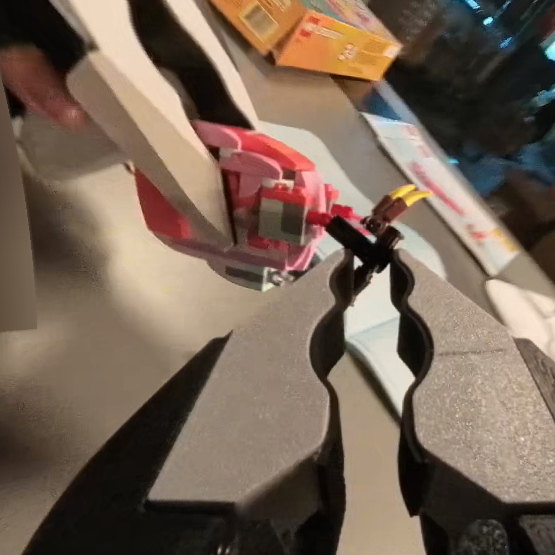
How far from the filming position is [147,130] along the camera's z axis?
0.464ft

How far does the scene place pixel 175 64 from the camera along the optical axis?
7.26 inches

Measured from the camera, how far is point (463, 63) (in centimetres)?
403.5

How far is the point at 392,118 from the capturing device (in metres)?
0.58

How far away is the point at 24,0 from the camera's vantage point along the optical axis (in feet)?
0.43

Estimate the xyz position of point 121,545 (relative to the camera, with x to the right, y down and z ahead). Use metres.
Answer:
(-0.020, 0.036, 0.064)

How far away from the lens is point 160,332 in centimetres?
20.0

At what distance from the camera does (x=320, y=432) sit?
7.4 centimetres

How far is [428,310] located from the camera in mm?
98

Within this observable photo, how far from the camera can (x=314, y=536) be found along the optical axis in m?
0.17
